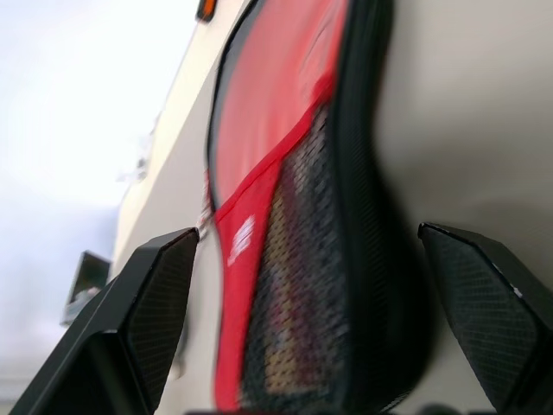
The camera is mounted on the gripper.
Taking depth into account, pixel (379, 185) and pixel (281, 176) are 1.7 inches apart.
The straight-line distance between pixel (499, 264) and pixel (269, 224) is 3.4 inches.
Of the pair pixel (281, 176) and pixel (379, 185), the one farther out is pixel (281, 176).
The camera sees pixel (499, 264) at a depth of 2.7 inches.
Measured from the camera, the farther of pixel (269, 224) and pixel (144, 334) is pixel (269, 224).
The distance from pixel (153, 258) to pixel (144, 334) is 0.6 inches.
Pixel (153, 258) lies at roughly 2.9 inches from the camera.
From the viewpoint of this photo, pixel (136, 265) is 2.9 inches away.
